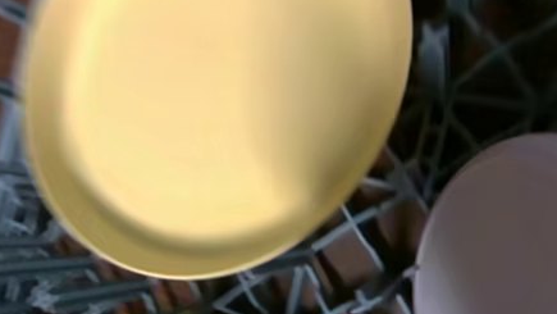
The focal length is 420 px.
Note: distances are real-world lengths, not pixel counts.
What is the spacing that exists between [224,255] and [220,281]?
0.084 metres

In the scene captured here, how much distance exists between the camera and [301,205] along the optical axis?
0.182 metres

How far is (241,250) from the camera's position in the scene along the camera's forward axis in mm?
183

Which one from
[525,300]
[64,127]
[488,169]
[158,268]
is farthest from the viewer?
[64,127]

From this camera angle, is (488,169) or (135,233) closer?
(488,169)

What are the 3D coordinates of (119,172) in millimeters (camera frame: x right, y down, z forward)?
(-81, 8, 212)

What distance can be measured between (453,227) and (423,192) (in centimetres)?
6.4

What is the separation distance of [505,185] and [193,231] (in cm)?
13.4

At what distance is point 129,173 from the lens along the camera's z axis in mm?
211

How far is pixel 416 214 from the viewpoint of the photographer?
226 mm

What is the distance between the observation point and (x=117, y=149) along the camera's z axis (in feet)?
0.707

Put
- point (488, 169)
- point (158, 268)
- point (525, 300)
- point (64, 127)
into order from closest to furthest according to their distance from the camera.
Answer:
point (525, 300) → point (488, 169) → point (158, 268) → point (64, 127)

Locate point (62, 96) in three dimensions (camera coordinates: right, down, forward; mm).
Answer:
(-115, -32, 221)

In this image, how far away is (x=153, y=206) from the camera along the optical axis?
0.674 ft

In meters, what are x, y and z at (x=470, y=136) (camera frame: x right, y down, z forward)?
(0.104, -0.011, 0.226)

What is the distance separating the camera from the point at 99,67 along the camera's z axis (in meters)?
0.227

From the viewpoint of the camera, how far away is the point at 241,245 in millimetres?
185

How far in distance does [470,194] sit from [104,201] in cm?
16.9

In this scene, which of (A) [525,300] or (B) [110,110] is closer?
(A) [525,300]

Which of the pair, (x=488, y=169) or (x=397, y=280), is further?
(x=397, y=280)

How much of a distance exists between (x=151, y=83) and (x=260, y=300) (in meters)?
0.139

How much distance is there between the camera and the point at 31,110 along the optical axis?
0.210 m
